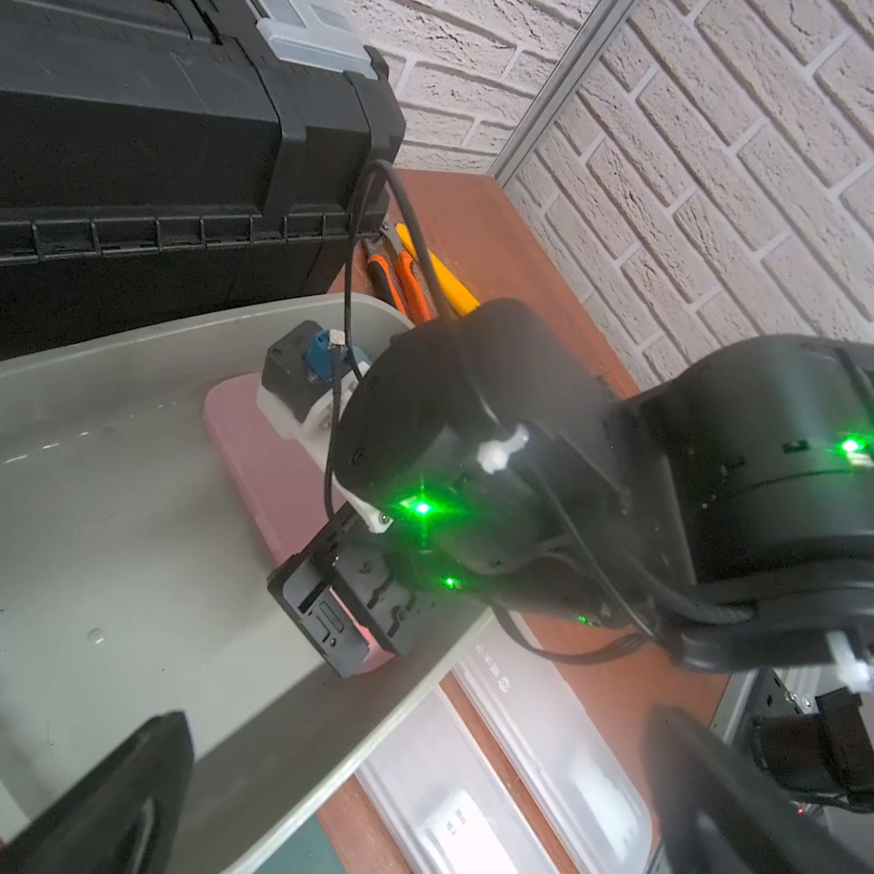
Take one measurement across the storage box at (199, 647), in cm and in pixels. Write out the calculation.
Real span ≈ 25.5 cm
Edges: (60, 348), (288, 838)
Span in the image = sqrt((288 - 60)^2 + (838 - 348)^2) = 540 px
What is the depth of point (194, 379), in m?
0.340
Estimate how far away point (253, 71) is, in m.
0.266
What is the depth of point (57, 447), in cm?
29.1
